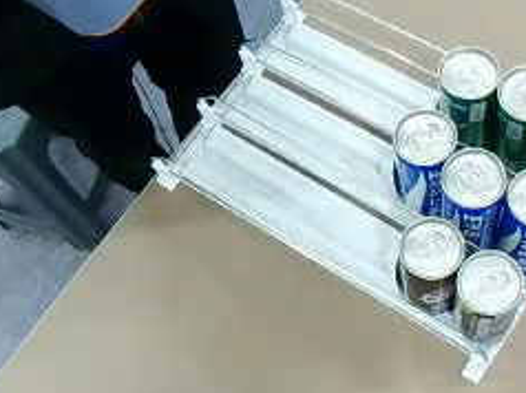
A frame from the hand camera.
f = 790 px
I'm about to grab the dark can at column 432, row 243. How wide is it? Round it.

5 cm

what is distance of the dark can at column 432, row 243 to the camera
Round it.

61 cm

